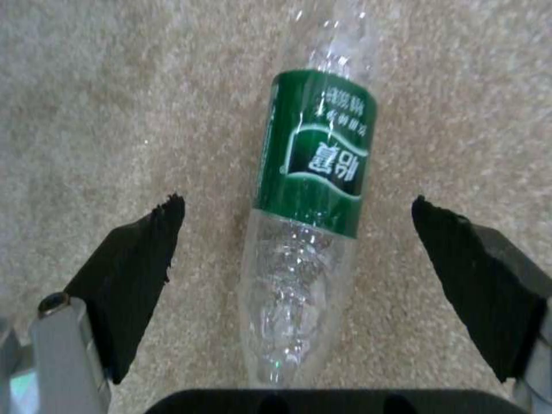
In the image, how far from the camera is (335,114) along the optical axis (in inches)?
5.10

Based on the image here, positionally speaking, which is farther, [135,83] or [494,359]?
[135,83]

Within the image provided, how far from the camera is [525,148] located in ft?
0.506

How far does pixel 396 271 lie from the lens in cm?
15.9

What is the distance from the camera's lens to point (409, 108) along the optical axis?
0.548 feet

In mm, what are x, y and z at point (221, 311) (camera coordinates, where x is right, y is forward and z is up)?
(-34, 175, -49)

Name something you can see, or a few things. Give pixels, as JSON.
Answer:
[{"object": "clear plastic bottle", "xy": [307, 230]}]

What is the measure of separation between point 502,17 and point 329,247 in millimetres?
150

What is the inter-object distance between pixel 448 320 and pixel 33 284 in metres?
0.274

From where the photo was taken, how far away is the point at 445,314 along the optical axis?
153mm

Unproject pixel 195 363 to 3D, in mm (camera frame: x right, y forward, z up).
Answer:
(-50, 173, -72)

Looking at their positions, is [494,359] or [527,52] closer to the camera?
[494,359]

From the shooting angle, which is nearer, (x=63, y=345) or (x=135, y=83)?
(x=63, y=345)

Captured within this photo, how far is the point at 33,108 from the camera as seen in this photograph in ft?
0.700

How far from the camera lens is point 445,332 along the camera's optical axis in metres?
0.152

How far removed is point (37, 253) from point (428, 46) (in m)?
0.286

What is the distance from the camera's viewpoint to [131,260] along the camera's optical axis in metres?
0.085
